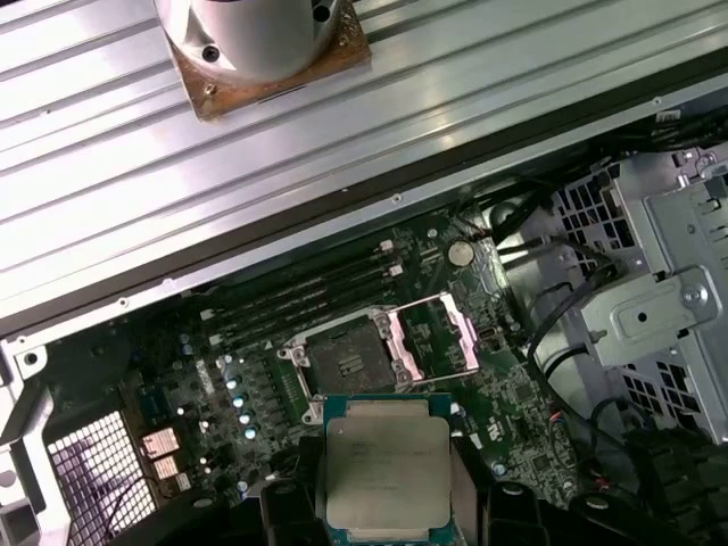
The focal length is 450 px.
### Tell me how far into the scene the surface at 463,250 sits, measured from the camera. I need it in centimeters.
36 centimeters

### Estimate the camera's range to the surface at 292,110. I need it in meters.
0.39 meters

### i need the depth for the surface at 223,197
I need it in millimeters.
385 millimeters

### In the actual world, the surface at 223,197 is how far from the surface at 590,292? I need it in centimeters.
29 centimeters

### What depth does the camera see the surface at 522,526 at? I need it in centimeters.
10 centimeters

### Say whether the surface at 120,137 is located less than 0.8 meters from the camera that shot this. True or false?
true

